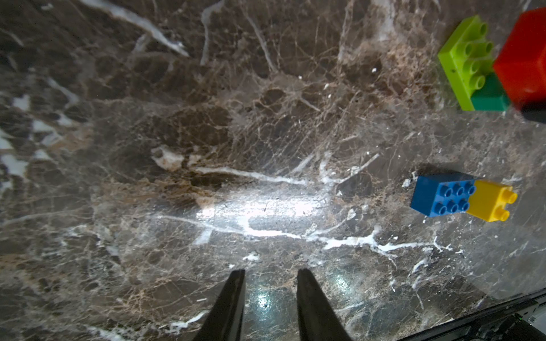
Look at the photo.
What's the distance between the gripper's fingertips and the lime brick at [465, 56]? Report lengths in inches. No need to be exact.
8 in.
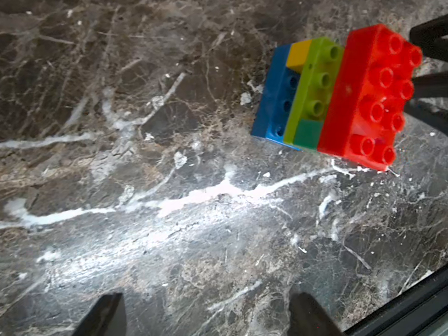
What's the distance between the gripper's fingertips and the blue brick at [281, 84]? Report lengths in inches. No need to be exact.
6 in.
